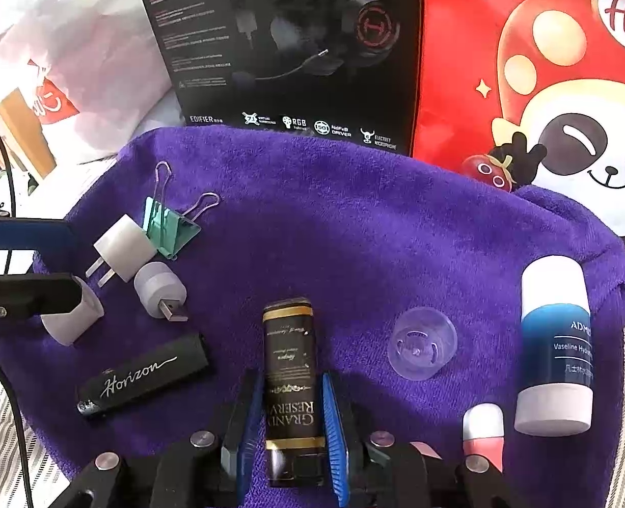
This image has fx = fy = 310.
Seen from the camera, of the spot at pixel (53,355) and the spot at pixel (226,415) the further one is the spot at pixel (53,355).
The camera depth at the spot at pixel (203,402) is 119 mm.
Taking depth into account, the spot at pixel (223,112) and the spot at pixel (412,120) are 156 mm apart.
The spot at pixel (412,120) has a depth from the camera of 180 mm.
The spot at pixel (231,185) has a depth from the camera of 201 mm.
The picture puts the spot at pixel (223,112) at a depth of 243 mm.
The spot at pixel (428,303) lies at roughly 139 mm from the camera.
